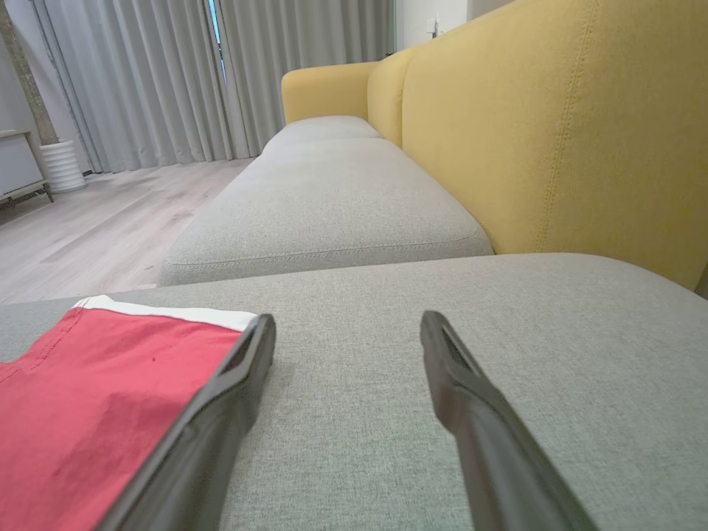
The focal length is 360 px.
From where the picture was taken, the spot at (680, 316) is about 0.3 meters away.
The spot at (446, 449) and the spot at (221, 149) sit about 3.7 meters from each other.
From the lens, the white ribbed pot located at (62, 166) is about 2.7 meters away.
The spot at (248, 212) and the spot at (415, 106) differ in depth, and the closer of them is the spot at (248, 212).
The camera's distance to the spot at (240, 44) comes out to 3.1 meters.
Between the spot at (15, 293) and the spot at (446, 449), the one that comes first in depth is the spot at (446, 449).
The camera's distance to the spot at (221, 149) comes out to 3.5 meters.
